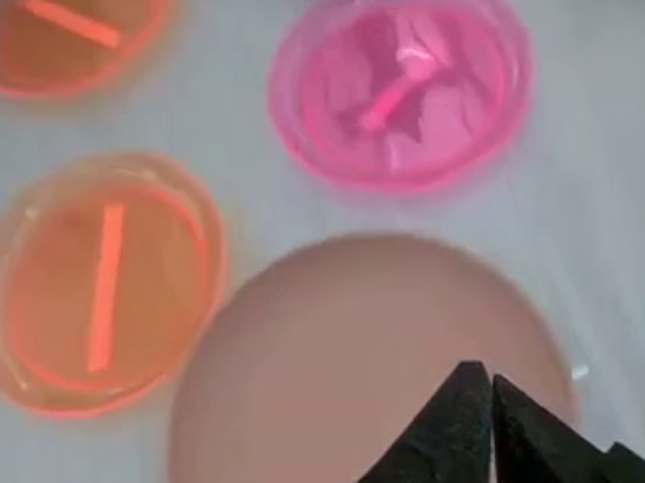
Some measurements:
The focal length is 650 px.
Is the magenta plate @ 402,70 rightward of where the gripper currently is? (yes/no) no
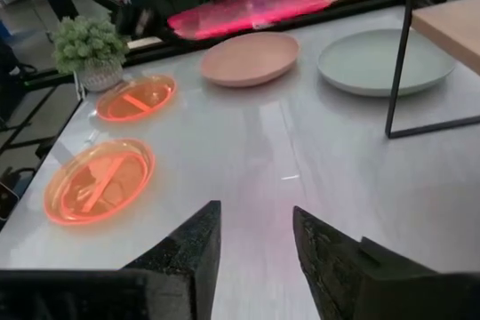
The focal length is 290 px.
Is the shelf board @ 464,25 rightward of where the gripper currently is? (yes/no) yes
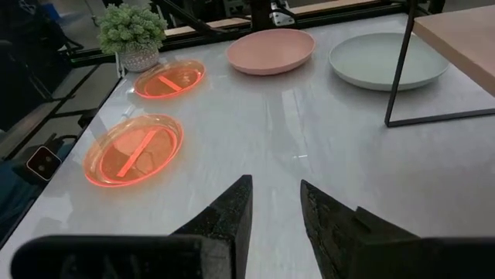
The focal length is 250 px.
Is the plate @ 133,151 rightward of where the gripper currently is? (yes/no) no
